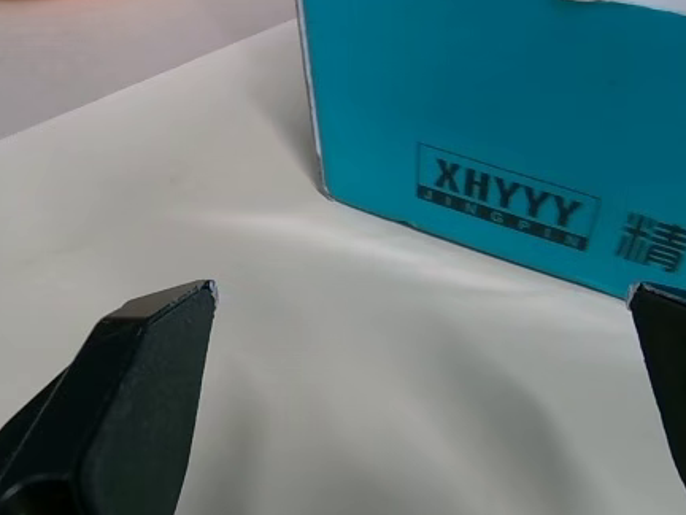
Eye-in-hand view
What's the camera depth reading for the spot at (424, 317) in centimeters? Digits only.
=> 18.2
If I'm looking through this camera, how far away is the spot at (385, 293) in centimeters? Digits only.
=> 18.9
Estimate the real-world distance between the spot at (132, 313) and the spot at (310, 43). [centimeters] Digits only.
=> 12.0
I'd like the distance from the camera to the spot at (381, 177). [centimeters] Digits only.
=> 20.2
Please tell me the depth of the spot at (358, 387) as seen from the camera. [centimeters] Digits only.
=> 16.5
